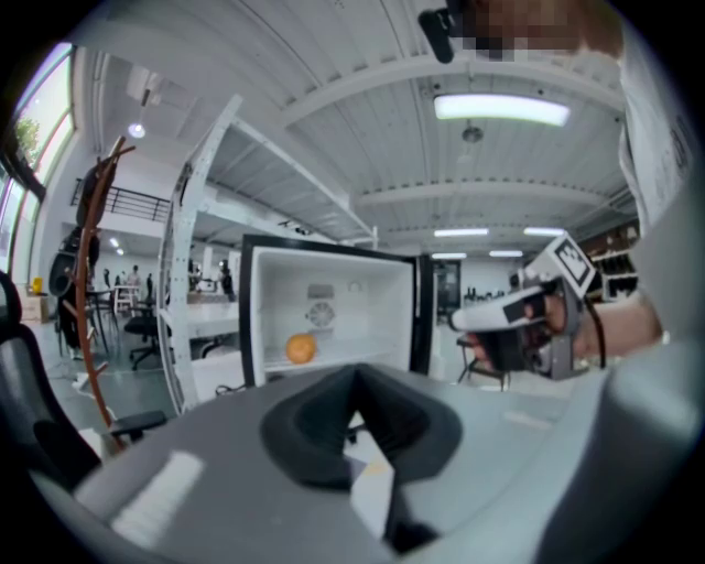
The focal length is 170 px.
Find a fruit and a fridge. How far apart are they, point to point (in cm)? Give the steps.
Fruit: at (300, 349), depth ≈ 32.2 cm
Fridge: at (332, 303), depth ≈ 54.2 cm
Difference in the image plane ≈ 8.0 cm
Depth difference = 54.2 − 32.2 = 22.0 cm
Distance = √(difference in the image plane² + depth difference²) = √(8.0² + 22.0²) = 23.4 cm
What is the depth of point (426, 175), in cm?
215.2
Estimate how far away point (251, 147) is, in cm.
60.1
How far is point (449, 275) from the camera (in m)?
5.070
